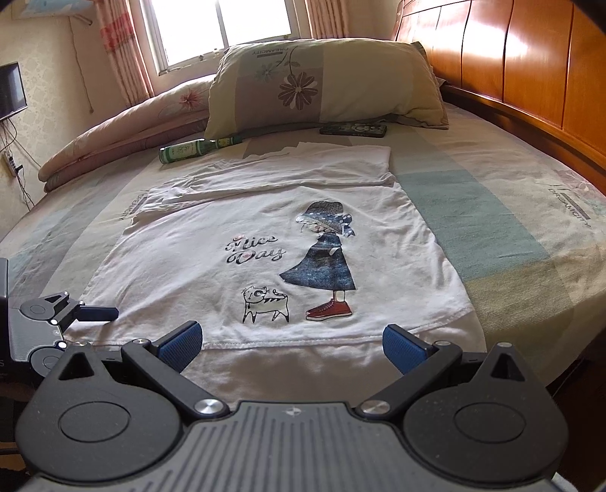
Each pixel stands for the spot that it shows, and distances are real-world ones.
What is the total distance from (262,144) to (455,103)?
0.777 metres

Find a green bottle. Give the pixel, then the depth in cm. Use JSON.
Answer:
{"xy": [197, 150], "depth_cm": 70.3}

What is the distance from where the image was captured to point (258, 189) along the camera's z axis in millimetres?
442

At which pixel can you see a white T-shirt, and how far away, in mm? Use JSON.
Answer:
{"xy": [212, 230], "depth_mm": 382}

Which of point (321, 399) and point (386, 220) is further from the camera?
point (386, 220)

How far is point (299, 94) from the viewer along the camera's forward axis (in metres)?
0.644

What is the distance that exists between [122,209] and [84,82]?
2.606m

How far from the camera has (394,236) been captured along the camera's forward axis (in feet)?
0.999

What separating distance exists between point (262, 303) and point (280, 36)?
8.914 ft

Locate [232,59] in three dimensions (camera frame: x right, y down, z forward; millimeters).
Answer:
(-187, -615, 692)

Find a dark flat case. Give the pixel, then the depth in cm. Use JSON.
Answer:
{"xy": [354, 130], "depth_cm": 61.9}

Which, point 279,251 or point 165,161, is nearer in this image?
point 279,251

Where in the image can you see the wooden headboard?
(530, 68)

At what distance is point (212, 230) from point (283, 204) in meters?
0.107

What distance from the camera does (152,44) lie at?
1.898 metres

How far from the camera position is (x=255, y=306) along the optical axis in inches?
10.46

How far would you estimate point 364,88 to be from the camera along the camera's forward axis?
2.000 ft

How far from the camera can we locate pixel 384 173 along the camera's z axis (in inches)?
15.99

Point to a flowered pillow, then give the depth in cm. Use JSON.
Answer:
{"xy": [322, 83], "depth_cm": 62.5}

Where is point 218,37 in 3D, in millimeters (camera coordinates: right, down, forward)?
(-713, -2131, 2008)

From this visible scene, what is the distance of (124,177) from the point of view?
2.431ft

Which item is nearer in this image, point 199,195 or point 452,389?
point 452,389
